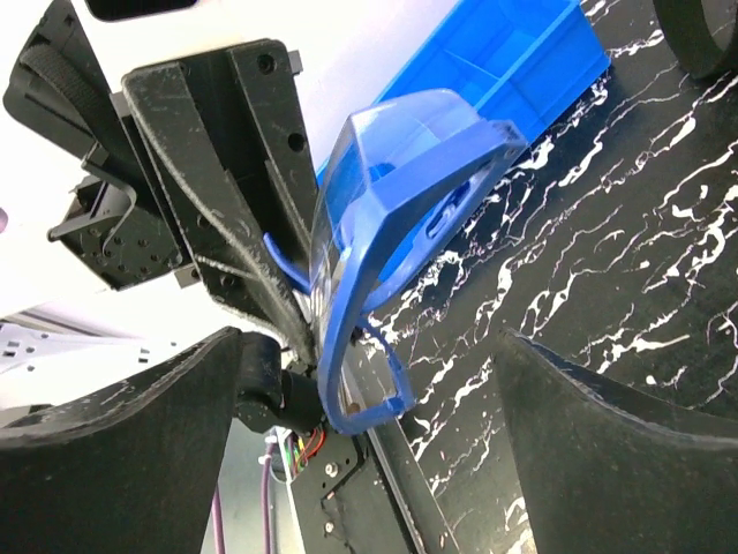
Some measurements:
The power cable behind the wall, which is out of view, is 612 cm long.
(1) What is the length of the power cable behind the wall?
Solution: The power cable behind the wall is 612 cm long.
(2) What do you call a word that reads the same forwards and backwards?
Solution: A word that reads the same in both directions is called a palindrome.
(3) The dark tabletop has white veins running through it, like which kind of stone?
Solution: Marble
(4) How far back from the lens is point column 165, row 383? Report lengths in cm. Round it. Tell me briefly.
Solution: Looks like 10 centimeters.
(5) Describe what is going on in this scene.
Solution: A black robotic gripper is holding up a pair of safety goggles with a blue frame and a clear lens. Behind them are a bright blue plastic bin and a dark table, and the dark fingers of the gripper nearest the camera reach in from the lower corners.
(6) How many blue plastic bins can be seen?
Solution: There is one blue plastic bin.
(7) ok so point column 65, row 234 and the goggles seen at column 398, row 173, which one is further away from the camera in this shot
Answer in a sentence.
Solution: Point column 65, row 234 sits farther back.
